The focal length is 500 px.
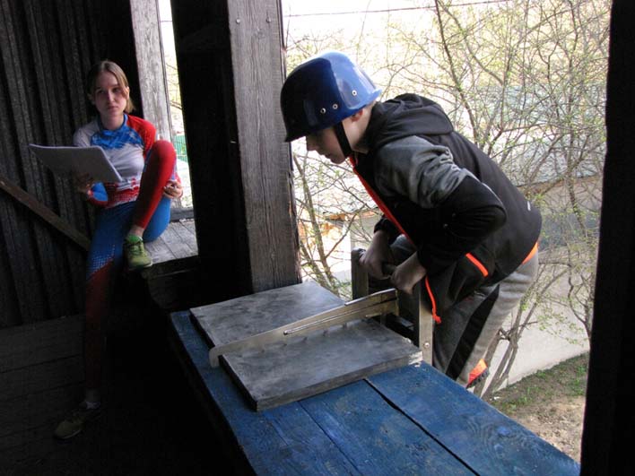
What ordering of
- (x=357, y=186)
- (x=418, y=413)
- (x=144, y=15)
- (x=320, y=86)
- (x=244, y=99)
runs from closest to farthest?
(x=418, y=413) → (x=320, y=86) → (x=244, y=99) → (x=144, y=15) → (x=357, y=186)

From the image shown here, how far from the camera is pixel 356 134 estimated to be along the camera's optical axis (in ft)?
5.30

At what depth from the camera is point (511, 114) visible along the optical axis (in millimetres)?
6045

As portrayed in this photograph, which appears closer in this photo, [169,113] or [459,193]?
[459,193]

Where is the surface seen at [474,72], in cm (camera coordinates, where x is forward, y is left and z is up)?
(597, -186, 197)

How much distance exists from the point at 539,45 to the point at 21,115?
5233 millimetres

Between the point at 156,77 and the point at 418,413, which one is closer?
the point at 418,413

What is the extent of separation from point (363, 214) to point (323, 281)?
105cm

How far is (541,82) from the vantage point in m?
5.81

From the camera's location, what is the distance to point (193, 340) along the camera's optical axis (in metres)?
1.80

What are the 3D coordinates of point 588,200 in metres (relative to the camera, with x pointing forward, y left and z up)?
(6.58, -3.54, 0.49)

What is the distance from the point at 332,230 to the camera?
6793mm

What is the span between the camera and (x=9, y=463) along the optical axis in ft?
6.96

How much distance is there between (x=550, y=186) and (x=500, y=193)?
5.32 m

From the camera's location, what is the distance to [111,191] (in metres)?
2.75

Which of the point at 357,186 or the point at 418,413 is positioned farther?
the point at 357,186

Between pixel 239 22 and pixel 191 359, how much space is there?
46.7 inches

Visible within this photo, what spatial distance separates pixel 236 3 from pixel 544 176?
18.2 feet

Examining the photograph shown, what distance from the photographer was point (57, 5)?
12.2 ft

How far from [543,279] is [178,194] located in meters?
5.86

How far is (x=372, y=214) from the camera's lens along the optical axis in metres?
6.63

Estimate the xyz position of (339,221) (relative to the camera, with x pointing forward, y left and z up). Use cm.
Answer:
(656, -29, 21)

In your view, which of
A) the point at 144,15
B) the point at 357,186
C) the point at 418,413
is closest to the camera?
the point at 418,413
